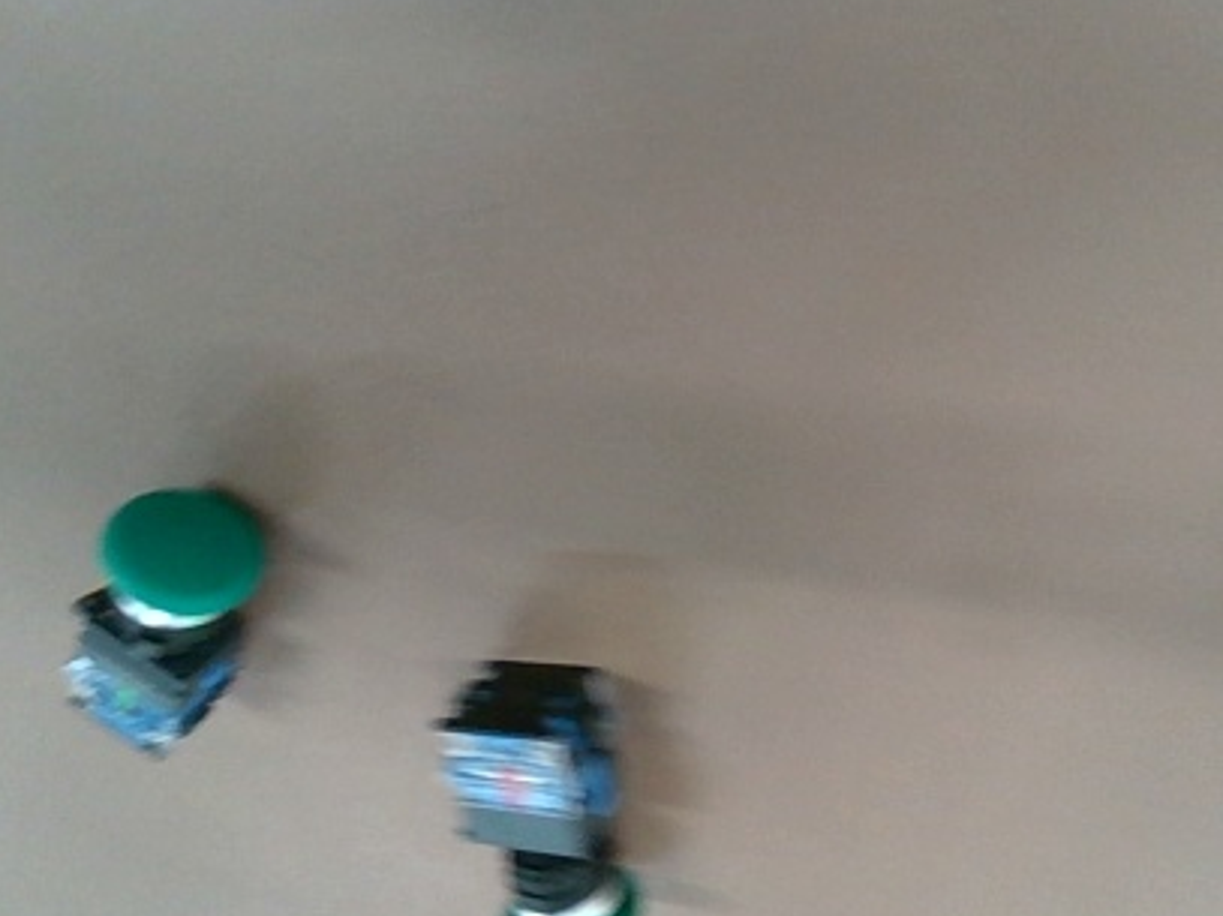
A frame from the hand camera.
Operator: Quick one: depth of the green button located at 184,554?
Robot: 29 centimetres
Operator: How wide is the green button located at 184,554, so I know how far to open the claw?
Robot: 4 centimetres
